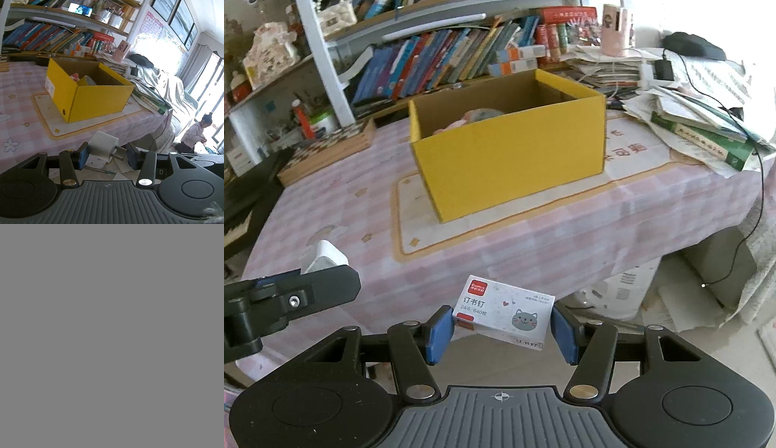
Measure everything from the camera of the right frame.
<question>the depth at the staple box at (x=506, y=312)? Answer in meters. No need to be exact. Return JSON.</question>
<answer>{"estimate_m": 0.13}</answer>
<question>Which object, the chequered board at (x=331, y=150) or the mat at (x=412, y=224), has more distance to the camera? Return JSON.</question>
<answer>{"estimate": "chequered board"}</answer>
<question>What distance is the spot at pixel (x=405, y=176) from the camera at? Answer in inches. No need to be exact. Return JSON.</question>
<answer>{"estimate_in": 18}</answer>
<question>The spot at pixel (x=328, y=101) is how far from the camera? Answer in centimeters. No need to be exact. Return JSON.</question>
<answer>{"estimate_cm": 80}</answer>
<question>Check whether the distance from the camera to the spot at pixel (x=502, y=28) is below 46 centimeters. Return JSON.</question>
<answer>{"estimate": false}</answer>
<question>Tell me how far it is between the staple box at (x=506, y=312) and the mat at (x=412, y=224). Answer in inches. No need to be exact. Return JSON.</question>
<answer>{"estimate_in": 10}</answer>
